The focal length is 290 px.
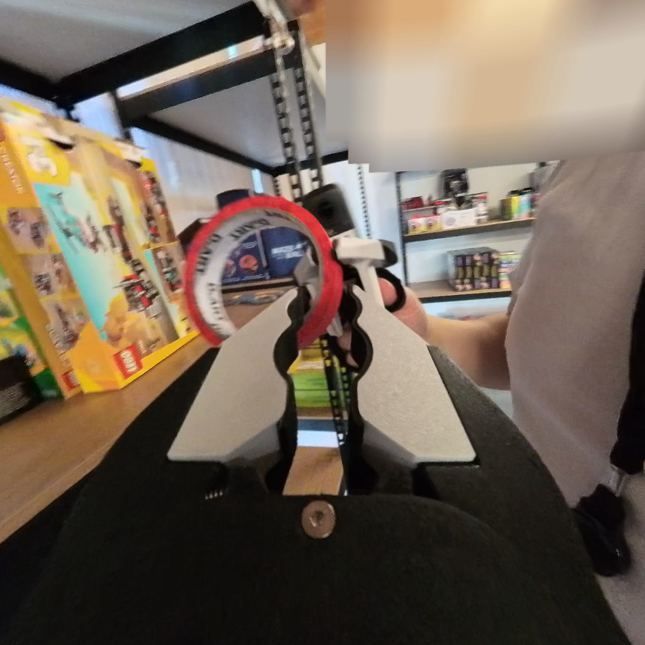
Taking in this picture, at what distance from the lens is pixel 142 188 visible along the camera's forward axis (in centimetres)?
38.2

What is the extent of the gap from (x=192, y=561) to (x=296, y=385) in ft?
3.69

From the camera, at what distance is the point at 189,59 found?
2.152 feet

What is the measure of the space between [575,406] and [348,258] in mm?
174

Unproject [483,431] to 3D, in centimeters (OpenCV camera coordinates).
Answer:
(3.8, 2.5, 6.8)

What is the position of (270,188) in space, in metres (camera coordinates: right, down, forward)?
(-0.347, -0.904, 1.962)

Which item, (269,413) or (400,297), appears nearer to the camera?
(269,413)

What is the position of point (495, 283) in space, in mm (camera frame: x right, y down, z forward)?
(1399, -318, 2327)

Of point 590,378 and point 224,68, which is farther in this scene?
point 224,68

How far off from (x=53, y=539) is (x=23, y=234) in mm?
252

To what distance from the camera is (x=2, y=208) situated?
0.864 feet

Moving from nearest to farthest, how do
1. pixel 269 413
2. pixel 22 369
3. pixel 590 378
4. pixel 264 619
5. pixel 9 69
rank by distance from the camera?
pixel 264 619
pixel 269 413
pixel 590 378
pixel 22 369
pixel 9 69

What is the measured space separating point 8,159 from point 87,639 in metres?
0.36

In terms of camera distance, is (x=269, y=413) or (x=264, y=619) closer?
(x=264, y=619)

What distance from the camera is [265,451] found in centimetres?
7.0

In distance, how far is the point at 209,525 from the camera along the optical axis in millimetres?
51

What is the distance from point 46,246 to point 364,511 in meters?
0.35

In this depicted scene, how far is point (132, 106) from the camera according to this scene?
86.9 centimetres

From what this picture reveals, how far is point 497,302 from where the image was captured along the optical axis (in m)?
2.56

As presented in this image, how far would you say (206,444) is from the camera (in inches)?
2.65

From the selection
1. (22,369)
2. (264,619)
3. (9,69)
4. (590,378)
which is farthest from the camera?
(9,69)

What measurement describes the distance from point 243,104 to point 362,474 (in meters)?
1.21

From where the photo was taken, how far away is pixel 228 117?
107.9 centimetres
